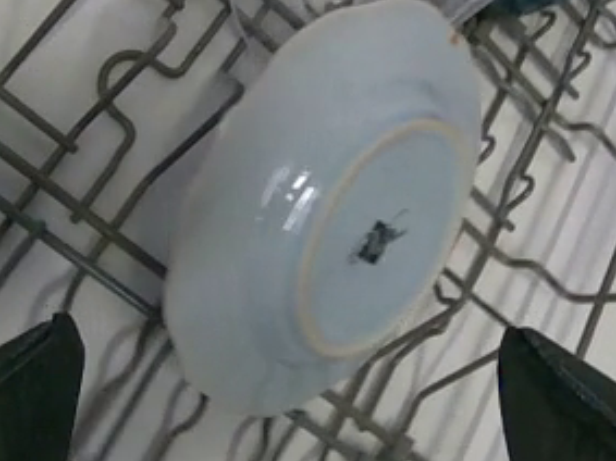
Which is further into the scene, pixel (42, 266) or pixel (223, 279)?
pixel (42, 266)
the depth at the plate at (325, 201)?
24.2 cm
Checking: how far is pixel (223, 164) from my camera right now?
22.8 cm
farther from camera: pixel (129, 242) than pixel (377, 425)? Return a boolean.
false
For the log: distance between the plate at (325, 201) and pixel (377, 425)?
13.1 cm
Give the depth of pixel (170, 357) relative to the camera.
29.8 cm
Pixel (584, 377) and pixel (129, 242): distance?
20.3 cm
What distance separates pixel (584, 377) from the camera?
11.5 cm
